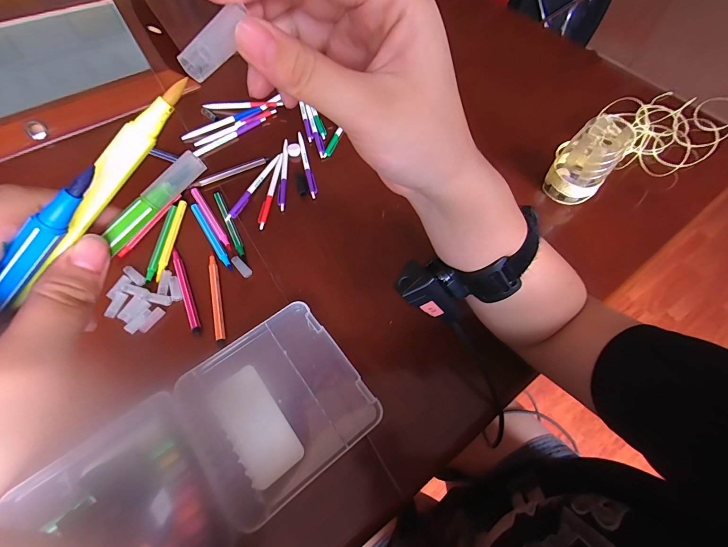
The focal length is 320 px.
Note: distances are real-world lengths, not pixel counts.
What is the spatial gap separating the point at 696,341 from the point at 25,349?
0.375 meters

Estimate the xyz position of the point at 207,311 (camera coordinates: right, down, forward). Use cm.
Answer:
(-18.0, 4.4, 37.2)

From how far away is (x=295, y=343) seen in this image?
358mm

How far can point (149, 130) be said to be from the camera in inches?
4.64

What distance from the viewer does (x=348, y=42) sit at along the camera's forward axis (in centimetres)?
15.1

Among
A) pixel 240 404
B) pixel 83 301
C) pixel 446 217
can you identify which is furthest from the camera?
pixel 240 404

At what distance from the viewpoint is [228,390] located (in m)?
0.330

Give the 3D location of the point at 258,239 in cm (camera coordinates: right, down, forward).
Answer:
(-13.8, -4.4, 42.3)

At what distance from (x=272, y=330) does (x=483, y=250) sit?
0.246 m

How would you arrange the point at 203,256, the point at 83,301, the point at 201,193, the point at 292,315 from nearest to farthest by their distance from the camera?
the point at 83,301 < the point at 292,315 < the point at 203,256 < the point at 201,193

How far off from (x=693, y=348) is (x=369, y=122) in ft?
0.943

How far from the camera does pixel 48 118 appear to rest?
19.70 inches

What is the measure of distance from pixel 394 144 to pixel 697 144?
0.658 metres

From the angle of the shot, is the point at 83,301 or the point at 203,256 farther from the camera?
the point at 203,256

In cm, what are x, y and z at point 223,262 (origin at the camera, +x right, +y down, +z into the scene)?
(-17.4, -1.4, 40.3)

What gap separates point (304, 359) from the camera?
0.352 metres

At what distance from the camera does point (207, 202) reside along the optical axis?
445mm

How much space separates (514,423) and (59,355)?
0.546m

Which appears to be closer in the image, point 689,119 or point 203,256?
point 203,256

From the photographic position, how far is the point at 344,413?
33.4 cm

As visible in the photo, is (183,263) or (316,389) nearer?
(316,389)

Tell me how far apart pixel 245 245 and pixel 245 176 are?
4.70 inches

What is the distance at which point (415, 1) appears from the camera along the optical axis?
126mm
